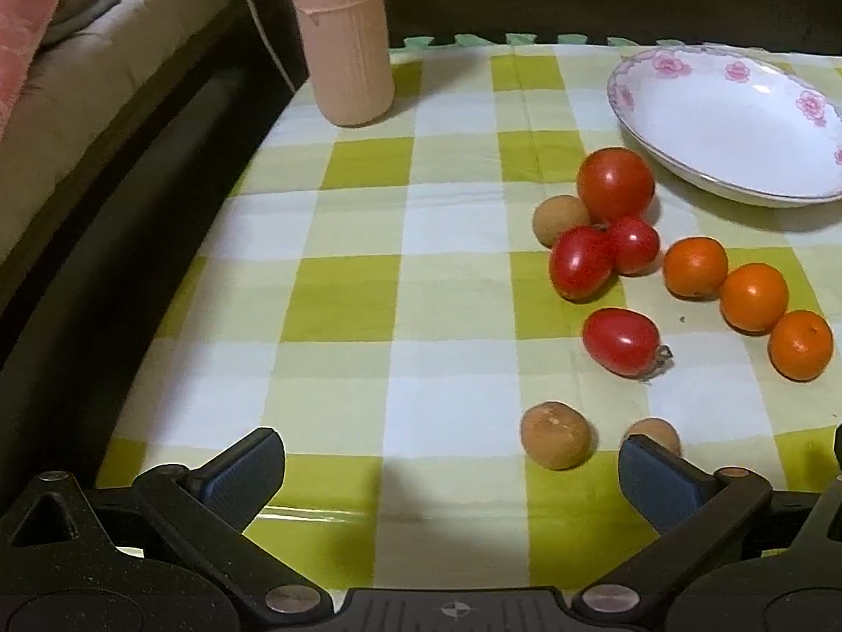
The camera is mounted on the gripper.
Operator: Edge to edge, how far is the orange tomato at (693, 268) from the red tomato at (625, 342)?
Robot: 35 millimetres
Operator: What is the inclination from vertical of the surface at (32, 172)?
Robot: 7°
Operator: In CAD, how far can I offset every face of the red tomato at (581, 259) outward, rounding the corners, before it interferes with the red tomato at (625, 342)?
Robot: 20 millimetres
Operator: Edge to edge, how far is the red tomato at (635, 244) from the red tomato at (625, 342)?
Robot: 40 millimetres
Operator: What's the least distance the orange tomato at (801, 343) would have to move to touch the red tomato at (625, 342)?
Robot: 53 millimetres
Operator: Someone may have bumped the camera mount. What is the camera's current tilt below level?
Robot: 51°
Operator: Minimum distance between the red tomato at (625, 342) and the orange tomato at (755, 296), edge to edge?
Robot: 42 millimetres
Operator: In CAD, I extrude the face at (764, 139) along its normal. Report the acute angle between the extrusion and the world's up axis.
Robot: 4°
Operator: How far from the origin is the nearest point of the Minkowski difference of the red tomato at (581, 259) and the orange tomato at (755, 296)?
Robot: 55 millimetres
